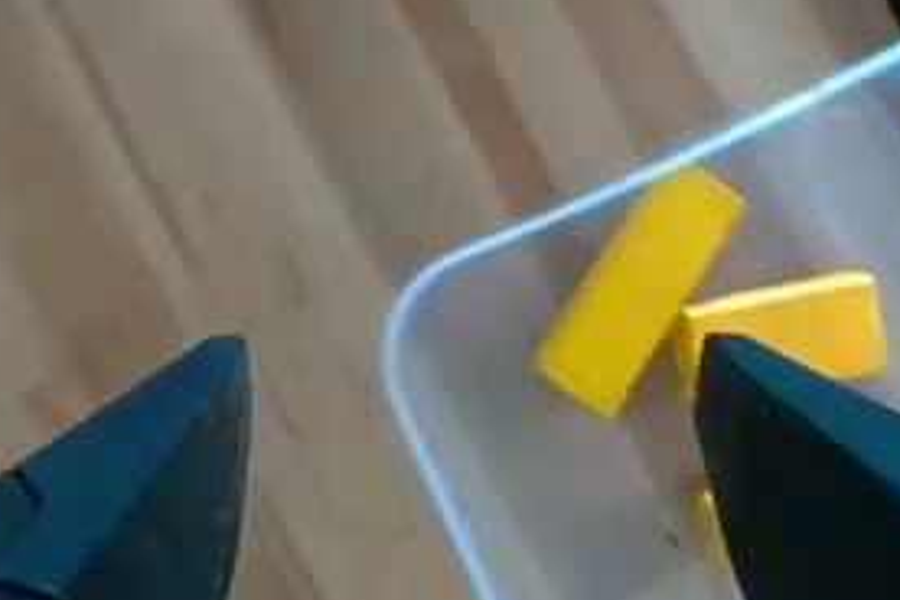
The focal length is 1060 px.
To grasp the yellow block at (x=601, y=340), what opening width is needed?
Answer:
2.8 cm
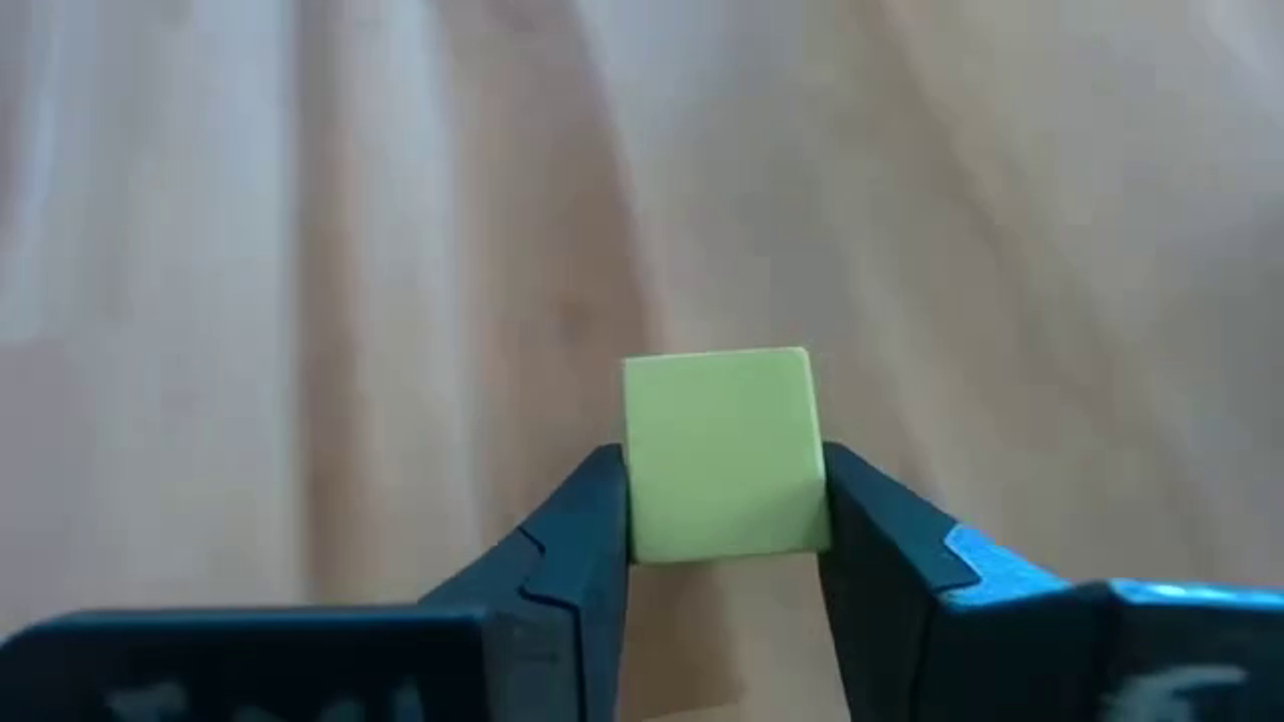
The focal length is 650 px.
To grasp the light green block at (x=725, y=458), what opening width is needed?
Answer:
2.8 cm
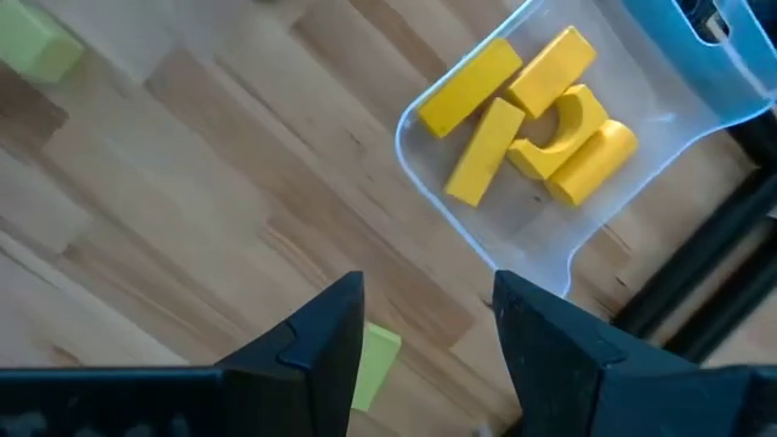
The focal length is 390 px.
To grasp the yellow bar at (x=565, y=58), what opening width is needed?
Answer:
3.0 cm
